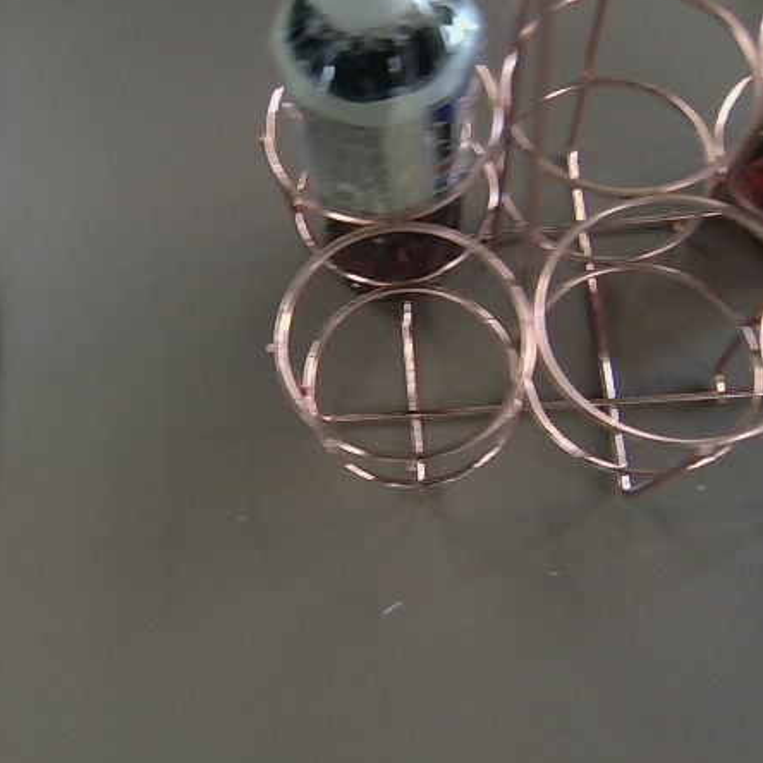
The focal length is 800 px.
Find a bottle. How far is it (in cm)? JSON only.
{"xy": [377, 62], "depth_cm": 22.2}
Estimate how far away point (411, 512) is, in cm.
37.4
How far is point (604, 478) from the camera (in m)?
0.360
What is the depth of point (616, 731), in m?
0.333
